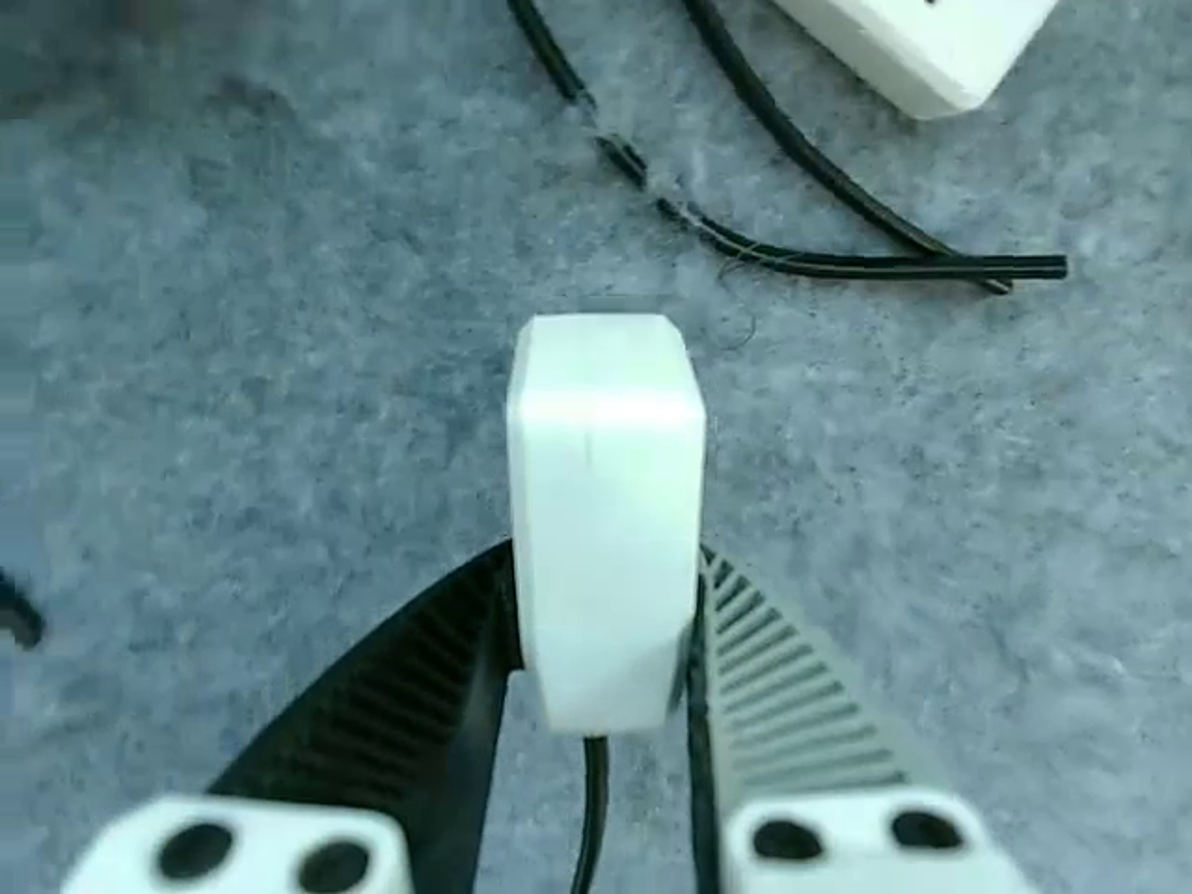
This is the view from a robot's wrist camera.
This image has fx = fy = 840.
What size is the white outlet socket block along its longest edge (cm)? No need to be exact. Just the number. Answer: 6
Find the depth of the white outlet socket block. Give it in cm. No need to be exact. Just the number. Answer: 10
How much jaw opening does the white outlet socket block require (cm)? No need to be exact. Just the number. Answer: 2
